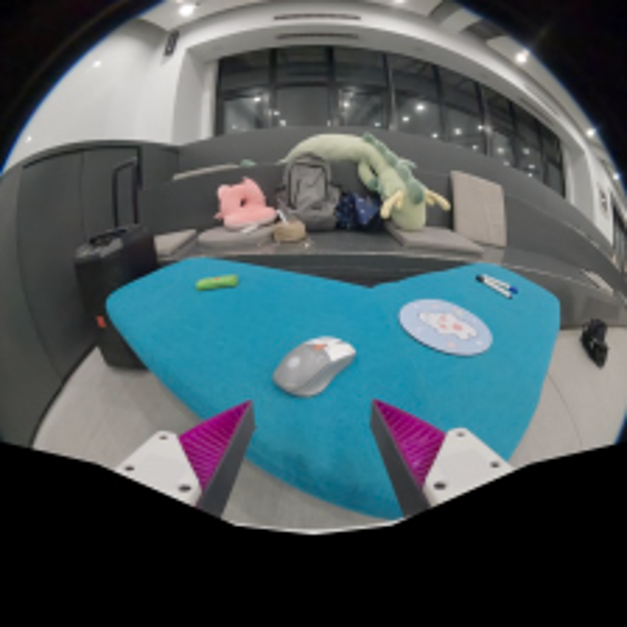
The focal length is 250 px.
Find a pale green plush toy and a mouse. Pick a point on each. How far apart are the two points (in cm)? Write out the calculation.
Pale green plush toy: at (407, 200), depth ≈ 103.4 cm
Mouse: at (309, 368), depth ≈ 30.4 cm
Gap in the image plane ≈ 76.4 cm
Depth gap = 103.4 - 30.4 = 73.0 cm
Straight-line distance = sqrt(gap in the image plane^2 + depth gap^2) = sqrt(76.4^2 + 73.0^2) = 105.7 cm
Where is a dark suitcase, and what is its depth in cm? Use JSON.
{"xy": [113, 258], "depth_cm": 61.0}
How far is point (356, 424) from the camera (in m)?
0.26
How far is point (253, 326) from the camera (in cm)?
44.5
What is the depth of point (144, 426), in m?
0.63
